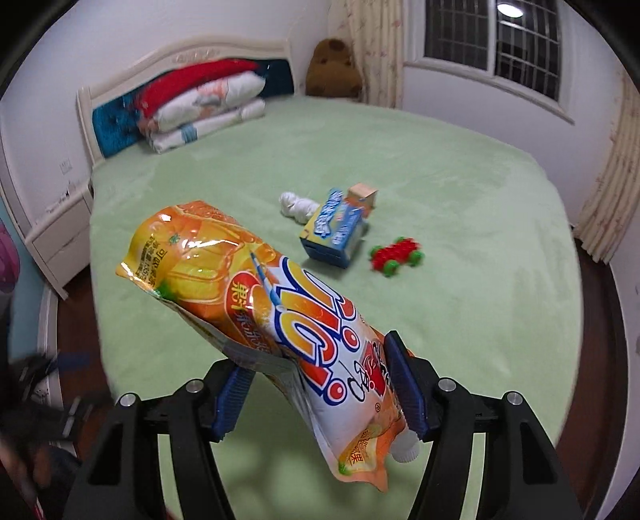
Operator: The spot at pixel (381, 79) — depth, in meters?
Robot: 1.621 m.
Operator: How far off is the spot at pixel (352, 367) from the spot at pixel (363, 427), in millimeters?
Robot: 26 mm.
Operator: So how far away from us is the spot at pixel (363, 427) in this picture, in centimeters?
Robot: 8.2 cm.
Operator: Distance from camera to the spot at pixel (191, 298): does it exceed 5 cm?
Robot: Yes.
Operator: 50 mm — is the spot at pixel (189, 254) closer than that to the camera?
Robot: No.
